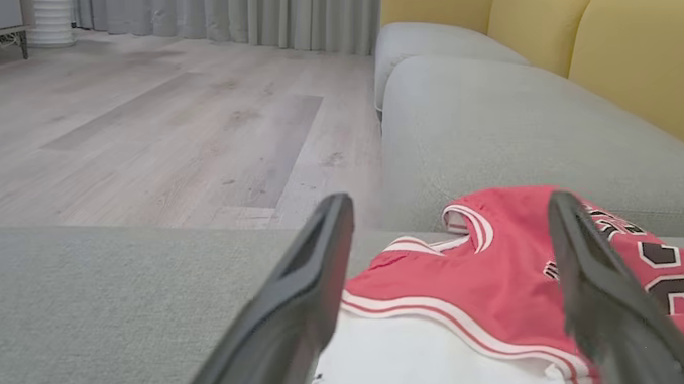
[request] Camera distance of the point at (57, 241)?
[reply] roughly 42.3 centimetres
[request] Camera distance of the point at (415, 208)?
[reply] roughly 65.8 centimetres
[request] Camera distance of the point at (537, 249)?
[reply] roughly 35.8 centimetres
